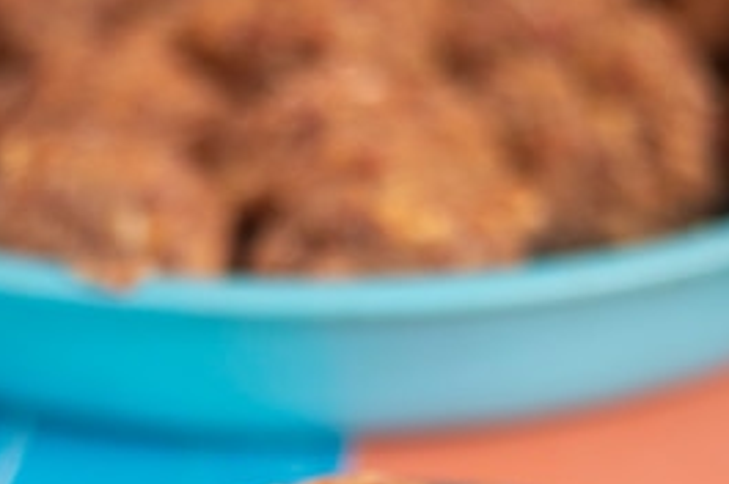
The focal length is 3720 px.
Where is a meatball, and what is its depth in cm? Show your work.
Pixel: (378, 177)
Endpoints: (237, 158), (540, 199)
Size in the image = √((540 − 237)² + (199 − 158)²) = 306 px
True size ≈ 5.7 cm
Distance from the camera = focal length × true size ÷ size in the image = 3720 × 5.7 ÷ 306 = 69.3 cm
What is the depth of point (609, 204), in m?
0.735
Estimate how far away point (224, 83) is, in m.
0.762
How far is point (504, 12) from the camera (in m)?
0.766
